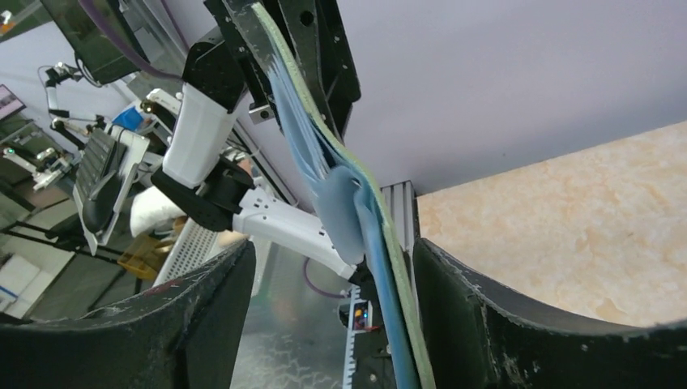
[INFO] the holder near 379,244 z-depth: 11.0 cm
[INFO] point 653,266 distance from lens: 47.3 cm
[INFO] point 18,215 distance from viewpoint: 362.8 cm
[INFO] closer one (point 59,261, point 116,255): Point 116,255
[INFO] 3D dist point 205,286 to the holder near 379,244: 5.2 cm
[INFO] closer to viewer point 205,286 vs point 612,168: Point 205,286
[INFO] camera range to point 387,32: 61.3 cm
